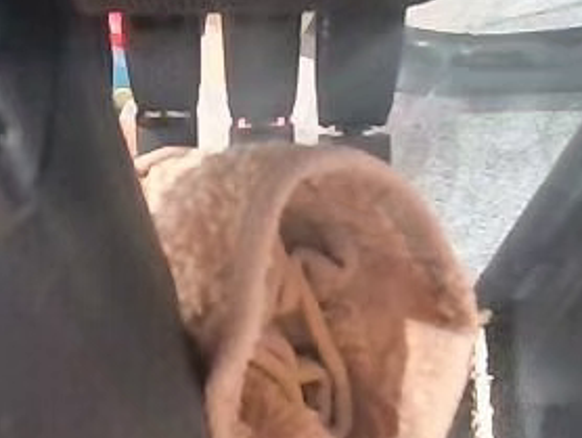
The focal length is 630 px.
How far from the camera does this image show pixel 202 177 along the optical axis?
0.300 feet

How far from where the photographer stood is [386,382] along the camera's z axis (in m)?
0.103

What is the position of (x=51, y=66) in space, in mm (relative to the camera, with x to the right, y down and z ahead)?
(-21, -14, 53)

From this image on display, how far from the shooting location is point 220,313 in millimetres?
83

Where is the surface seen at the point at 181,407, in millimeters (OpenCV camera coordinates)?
(-14, 24, 81)

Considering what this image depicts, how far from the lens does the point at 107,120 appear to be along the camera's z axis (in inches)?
2.47

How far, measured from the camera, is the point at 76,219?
6.0 cm

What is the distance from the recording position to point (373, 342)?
4.11 inches

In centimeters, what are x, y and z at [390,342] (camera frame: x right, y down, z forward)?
(1.5, 1.9, 10.4)

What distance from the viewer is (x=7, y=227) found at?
0.178 feet

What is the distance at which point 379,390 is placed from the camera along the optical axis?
103 millimetres

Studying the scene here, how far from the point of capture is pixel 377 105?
11.2cm

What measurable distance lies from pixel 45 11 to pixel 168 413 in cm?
5.1
